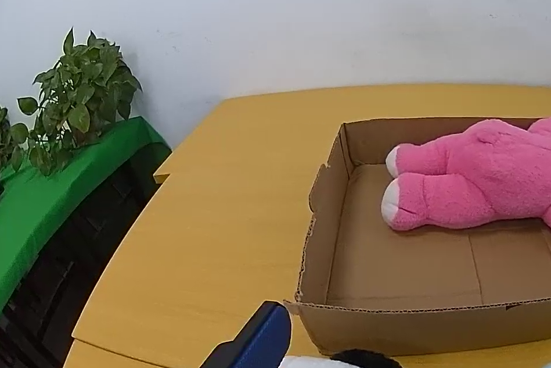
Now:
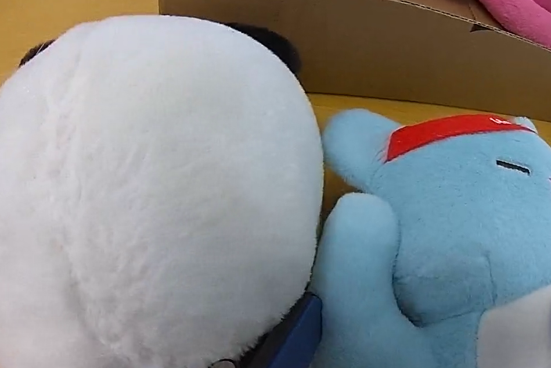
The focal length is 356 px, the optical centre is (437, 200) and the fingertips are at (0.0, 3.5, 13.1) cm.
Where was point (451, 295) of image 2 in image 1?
out of view
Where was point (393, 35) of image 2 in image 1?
[456, 325]
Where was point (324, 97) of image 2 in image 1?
[427, 357]
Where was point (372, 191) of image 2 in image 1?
out of view
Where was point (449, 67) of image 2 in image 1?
[505, 328]
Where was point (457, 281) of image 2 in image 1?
out of view
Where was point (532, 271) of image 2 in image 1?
out of view
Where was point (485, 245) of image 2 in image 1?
out of view
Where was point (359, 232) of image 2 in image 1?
out of view
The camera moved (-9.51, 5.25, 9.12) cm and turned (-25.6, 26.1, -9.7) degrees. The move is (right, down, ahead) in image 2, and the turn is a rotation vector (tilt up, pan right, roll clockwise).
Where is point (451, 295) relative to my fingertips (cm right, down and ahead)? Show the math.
Same point in image 1: out of view, so can't triangulate
Depth ≈ 11.1 cm
Right of the camera = (x - centre x) · depth / focal length = (451 - 437) · 11.1 / 356 = 0.4 cm
Down from the camera = (y - centre y) · depth / focal length = (295 - 200) · 11.1 / 356 = 3.0 cm
Offset = (right, down, depth) - fingertips = (0.4, 3.0, 11.1) - (0.0, 3.5, 13.1) = (0.4, -0.5, -2.0) cm
Would closing now pinch that exact spot? yes
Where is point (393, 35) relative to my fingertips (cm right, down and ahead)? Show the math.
Same point in image 1: (456, 325)
Lens distortion: noticeable, but triangulation still works here
With the camera's turn undone = (456, 325) rotated by (25.6, -26.1, 9.7) degrees = (278, 149)
Disparity in x = 278 - 393 = -115 px
Pixels from centre = 278 - 437 = -159 px
Depth = (focal length · move right - pixels from centre · move ahead) / disparity = (356 · (-9.51) - (-159) · 9.12) / (-115) = (-3385.56 - (-1450.08)) / (-115) = -1935.48 / (-115) = 16.8 cm
Right of the camera ≈ -2.3 cm
Down from the camera ≈ -8.4 cm
Offset = (right, down, depth) - fingertips = (-2.3, -8.4, 16.8) - (0.0, 3.5, 13.1) = (-2.3, -11.9, 3.7) cm
Would closing now pinch that exact spot? no
